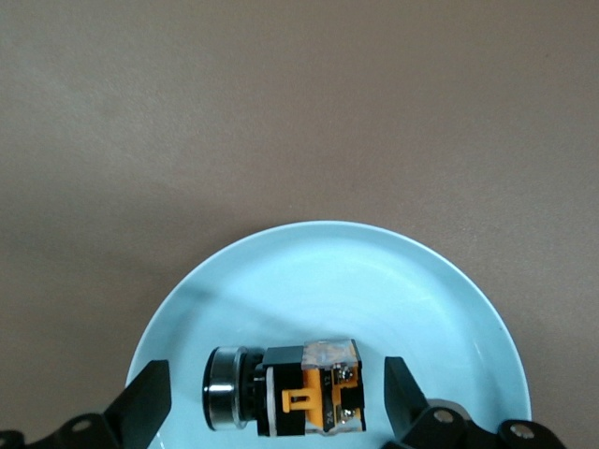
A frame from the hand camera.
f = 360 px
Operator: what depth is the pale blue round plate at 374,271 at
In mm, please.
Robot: 179 millimeters
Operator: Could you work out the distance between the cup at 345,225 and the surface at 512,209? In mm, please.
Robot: I don't see any cup in this image.
